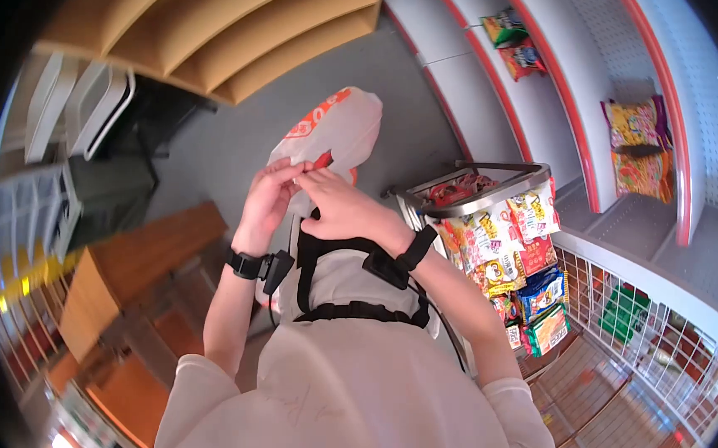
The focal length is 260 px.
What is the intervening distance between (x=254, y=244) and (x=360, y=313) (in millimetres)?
190

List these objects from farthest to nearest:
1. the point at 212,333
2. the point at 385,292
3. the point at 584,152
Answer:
the point at 584,152
the point at 385,292
the point at 212,333

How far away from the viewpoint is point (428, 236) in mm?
347

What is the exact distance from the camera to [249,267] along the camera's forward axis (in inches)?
13.71

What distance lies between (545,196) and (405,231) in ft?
1.514

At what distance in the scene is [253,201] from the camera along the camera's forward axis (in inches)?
13.22

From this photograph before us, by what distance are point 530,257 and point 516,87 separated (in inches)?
23.67

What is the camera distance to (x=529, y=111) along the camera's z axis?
723 mm

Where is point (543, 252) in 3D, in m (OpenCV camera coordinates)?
(0.539, 0.076, 0.607)

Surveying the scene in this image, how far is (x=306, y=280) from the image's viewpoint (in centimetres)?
43.4

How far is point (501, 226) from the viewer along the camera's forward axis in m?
0.541

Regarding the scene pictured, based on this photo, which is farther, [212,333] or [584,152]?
[584,152]

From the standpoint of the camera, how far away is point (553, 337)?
543mm

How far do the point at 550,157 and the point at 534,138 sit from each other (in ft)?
0.394

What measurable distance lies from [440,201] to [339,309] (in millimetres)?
683

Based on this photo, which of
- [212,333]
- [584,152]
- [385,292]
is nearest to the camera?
[212,333]

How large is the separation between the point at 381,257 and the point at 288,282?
0.705ft

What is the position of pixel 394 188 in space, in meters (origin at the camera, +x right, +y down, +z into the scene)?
(0.171, -0.175, 1.245)

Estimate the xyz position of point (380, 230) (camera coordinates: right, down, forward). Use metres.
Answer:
(0.027, 0.008, 0.325)

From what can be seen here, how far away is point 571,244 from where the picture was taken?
0.552 meters

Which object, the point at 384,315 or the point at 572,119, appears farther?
the point at 572,119

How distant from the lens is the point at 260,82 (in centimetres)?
133.0
